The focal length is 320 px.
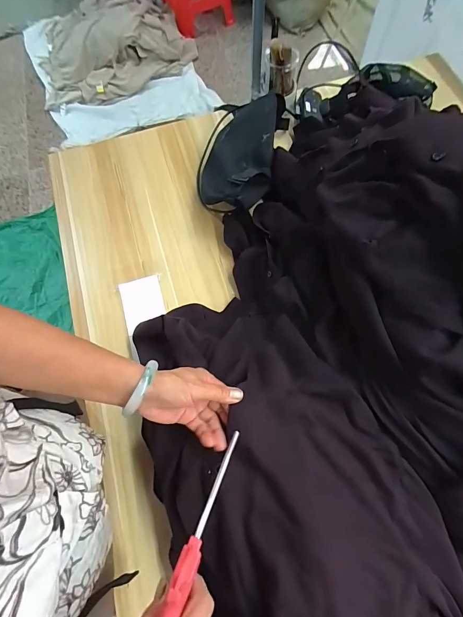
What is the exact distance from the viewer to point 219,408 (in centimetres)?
41.1

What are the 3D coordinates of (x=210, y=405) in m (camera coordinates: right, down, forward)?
(-0.027, 0.128, 0.414)

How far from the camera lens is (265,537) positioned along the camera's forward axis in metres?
0.330

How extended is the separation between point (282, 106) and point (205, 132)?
175mm

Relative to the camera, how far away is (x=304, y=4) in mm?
1966

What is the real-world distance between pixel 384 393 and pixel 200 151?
59.5 cm

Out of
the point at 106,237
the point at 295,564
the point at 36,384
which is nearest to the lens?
the point at 295,564

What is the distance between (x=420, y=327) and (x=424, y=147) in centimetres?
20.3

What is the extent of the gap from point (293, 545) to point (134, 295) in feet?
1.512

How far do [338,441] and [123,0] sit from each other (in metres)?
2.327

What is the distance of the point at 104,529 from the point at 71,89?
81.07 inches

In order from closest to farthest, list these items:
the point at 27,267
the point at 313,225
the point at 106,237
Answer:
the point at 313,225
the point at 106,237
the point at 27,267

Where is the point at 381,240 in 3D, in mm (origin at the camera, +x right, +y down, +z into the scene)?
(183, -83, 386)

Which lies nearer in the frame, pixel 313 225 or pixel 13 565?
pixel 13 565

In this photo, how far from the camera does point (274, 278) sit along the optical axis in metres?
0.533

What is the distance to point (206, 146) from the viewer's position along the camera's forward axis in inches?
26.97

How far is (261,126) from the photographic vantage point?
0.642 metres

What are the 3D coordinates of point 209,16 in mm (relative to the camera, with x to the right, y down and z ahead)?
(-137, -1787, 1924)

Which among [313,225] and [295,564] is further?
[313,225]

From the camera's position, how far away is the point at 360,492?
0.360m

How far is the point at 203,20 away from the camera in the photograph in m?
2.015

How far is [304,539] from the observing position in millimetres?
324

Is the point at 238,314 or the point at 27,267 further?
the point at 27,267
